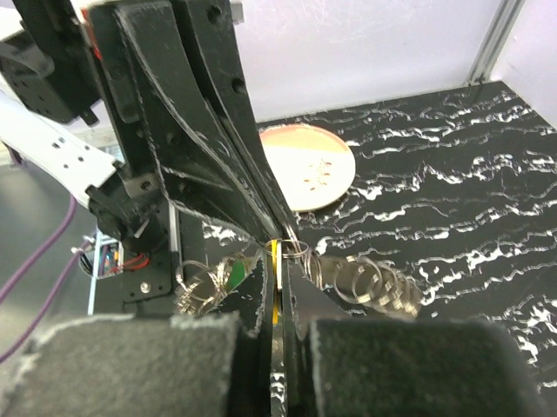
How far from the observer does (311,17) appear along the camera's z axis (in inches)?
24.54

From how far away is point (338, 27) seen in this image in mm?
648

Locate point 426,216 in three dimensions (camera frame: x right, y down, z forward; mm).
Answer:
(234, 7, 552)

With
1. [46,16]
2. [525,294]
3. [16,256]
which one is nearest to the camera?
[46,16]

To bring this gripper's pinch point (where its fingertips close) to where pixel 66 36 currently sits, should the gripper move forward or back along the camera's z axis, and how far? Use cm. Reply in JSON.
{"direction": "forward", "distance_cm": 6.5}

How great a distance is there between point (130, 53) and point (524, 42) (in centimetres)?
83.7

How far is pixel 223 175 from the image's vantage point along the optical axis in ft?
0.544

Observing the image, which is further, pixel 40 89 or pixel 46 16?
pixel 40 89

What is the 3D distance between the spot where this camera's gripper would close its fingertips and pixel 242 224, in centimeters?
3.0

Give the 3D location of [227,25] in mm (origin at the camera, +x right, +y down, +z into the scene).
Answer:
(-26, -88, 159)

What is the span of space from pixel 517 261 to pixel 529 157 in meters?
0.239

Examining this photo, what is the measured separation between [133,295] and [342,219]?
335 millimetres

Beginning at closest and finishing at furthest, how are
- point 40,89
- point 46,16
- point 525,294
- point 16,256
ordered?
1. point 46,16
2. point 40,89
3. point 525,294
4. point 16,256

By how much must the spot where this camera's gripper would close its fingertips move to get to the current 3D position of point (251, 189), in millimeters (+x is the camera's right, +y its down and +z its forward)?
(-12, -30, 9)

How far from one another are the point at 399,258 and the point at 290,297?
0.455 m

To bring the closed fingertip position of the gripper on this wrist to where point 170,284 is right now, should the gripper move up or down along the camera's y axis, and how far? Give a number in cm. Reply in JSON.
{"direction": "down", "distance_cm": 8.4}

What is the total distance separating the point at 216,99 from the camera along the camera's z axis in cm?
15.9

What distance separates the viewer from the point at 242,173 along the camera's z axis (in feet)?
0.515

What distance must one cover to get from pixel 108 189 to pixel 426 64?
2.317 feet

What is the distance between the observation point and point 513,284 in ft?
1.568

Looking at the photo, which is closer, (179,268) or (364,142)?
(179,268)

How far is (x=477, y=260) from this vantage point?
50.2 cm

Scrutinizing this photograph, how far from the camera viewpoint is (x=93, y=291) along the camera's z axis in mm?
492

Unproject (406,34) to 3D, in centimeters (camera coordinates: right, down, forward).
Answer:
(25.4, -36.5, 69.2)

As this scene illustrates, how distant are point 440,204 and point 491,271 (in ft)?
0.427

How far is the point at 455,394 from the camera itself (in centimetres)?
3.0

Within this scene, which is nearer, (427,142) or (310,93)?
(427,142)
